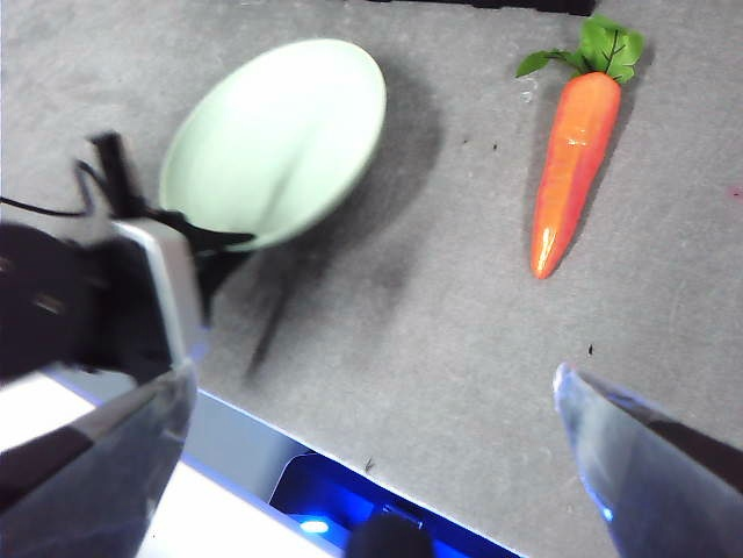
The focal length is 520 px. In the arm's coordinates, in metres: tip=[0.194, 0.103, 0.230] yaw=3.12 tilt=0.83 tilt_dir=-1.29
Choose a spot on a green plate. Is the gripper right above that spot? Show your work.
Green plate: pixel (272, 150)
Where the gripper would land: (486, 455)
Error right in the picture ≈ -0.154 m
Error up in the picture ≈ 0.238 m
Picture right, in the arm's axes = (cos(yaw), sin(yaw)) = (cos(3.12), sin(3.12)) = (-1.000, 0.022)
Picture up, in the arm's axes = (-sin(yaw), cos(yaw)) = (-0.022, -1.000)
Move = error right * picture right + error up * picture up = -0.154 * (-1.000, 0.022) + 0.238 * (-0.022, -1.000) = (0.149, -0.241) m
New position = tip + move = (0.194, 0.103) + (0.149, -0.241) = (0.343, -0.138) m
Distance to move = sqrt(0.149^2 + (-0.241)^2) = 0.283 m
Lined up (within 0.02 m)? 0.283 >= 0.02, so no
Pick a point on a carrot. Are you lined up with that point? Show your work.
Carrot: pixel (610, 49)
Where the gripper would land: (486, 455)
Error right in the picture ≈ 0.106 m
Error up in the picture ≈ 0.255 m
Picture right, in the arm's axes = (cos(yaw), sin(yaw)) = (cos(3.12), sin(3.12)) = (-1.000, 0.022)
Picture up, in the arm's axes = (-sin(yaw), cos(yaw)) = (-0.022, -1.000)
Move = error right * picture right + error up * picture up = 0.106 * (-1.000, 0.022) + 0.255 * (-0.022, -1.000) = (-0.112, -0.253) m
New position = tip + move = (0.194, 0.103) + (-0.112, -0.253) = (0.082, -0.150) m
Distance to move = sqrt((-0.112)^2 + (-0.253)^2) = 0.277 m
Lined up (within 0.02 m)? 0.277 >= 0.02, so no
